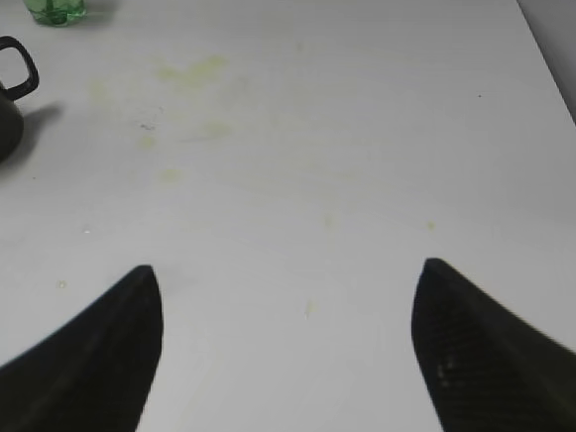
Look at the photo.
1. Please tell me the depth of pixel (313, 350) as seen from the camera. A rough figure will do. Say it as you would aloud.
Thirty-two centimetres
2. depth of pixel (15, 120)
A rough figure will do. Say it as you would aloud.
Forty-one centimetres
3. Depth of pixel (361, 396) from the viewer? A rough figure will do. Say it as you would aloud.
Thirty-one centimetres
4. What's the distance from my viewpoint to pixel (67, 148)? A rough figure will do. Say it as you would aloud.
Forty-two centimetres
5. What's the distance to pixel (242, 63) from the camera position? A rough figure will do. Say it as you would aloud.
Fifty centimetres
